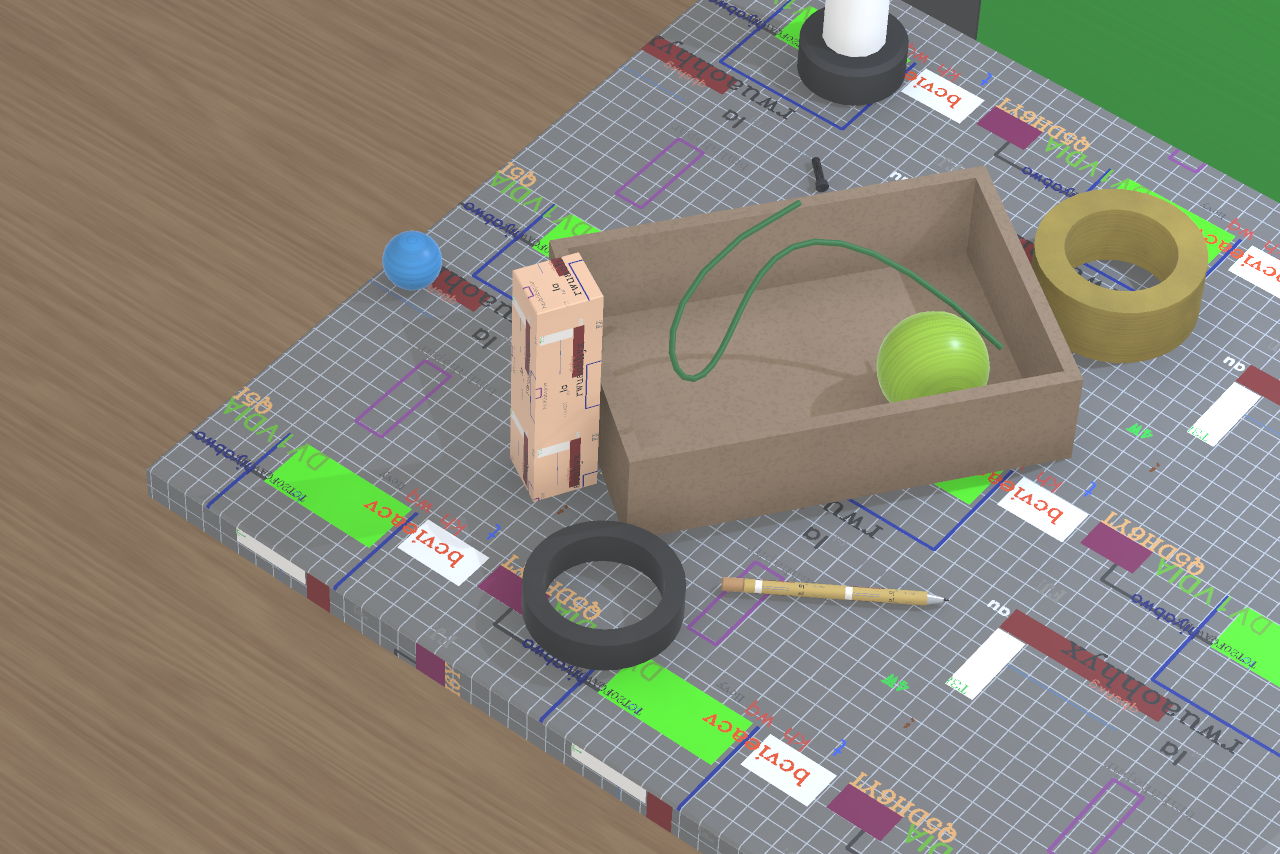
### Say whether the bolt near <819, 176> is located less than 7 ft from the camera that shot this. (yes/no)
no

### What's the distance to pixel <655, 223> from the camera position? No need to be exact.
Pixel <655, 223> has a depth from the camera of 9 ft.

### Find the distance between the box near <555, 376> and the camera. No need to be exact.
The box near <555, 376> lies at roughly 9 ft from the camera.

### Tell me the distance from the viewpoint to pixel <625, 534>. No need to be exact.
Relative to the camera, pixel <625, 534> sits at a depth of 9 ft.

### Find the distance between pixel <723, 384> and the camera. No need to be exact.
Measured from the camera, pixel <723, 384> is 9 ft away.

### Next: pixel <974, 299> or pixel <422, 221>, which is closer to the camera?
In the depth comparison of pixel <974, 299> and pixel <422, 221>, the closer one is pixel <974, 299>.

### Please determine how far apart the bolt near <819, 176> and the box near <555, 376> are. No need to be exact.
The segment joining the bolt near <819, 176> and the box near <555, 376> has a length of 1 ft.

